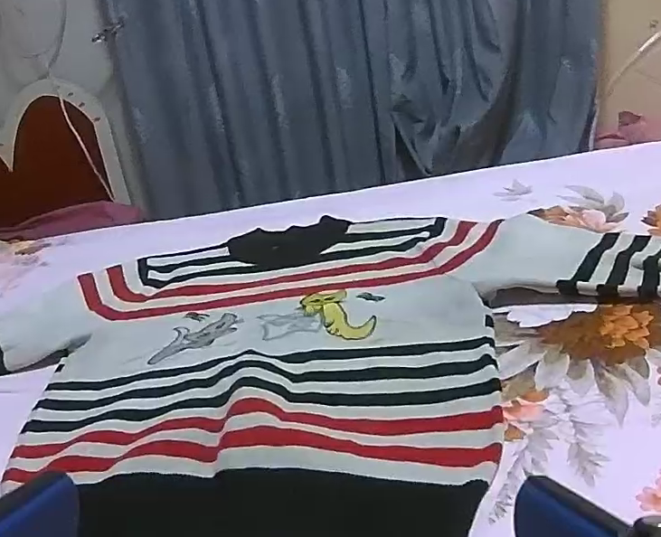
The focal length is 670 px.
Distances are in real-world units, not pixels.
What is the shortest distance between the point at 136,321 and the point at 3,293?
0.294 m

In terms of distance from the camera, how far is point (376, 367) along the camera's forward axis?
0.561 meters

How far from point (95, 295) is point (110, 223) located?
4.174 feet

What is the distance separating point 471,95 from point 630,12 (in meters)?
0.582

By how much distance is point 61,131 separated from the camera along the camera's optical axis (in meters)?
2.024

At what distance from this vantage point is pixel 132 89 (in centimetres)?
194.7

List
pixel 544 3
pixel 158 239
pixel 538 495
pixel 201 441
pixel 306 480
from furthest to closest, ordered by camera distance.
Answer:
pixel 544 3
pixel 158 239
pixel 201 441
pixel 306 480
pixel 538 495

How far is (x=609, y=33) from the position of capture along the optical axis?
179.4cm

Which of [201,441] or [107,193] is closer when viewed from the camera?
[201,441]

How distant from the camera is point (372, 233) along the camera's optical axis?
2.686 ft

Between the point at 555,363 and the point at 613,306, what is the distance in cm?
10.9

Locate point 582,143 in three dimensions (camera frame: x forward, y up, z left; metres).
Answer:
(1.754, 0.353, -0.696)

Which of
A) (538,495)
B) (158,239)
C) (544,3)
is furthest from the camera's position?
(544,3)

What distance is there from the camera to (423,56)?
184.9 centimetres

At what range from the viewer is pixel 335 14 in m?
1.834

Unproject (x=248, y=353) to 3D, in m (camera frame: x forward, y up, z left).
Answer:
(0.604, -0.076, 0.074)

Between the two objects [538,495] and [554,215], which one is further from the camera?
[554,215]

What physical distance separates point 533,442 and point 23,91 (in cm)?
204.7

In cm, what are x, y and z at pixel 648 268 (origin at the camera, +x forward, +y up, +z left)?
(62.3, 0.4, -31.9)

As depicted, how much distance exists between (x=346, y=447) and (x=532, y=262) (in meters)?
0.323

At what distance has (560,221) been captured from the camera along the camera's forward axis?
775 mm

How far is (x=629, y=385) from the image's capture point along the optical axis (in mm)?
481

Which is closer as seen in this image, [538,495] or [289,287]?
[538,495]
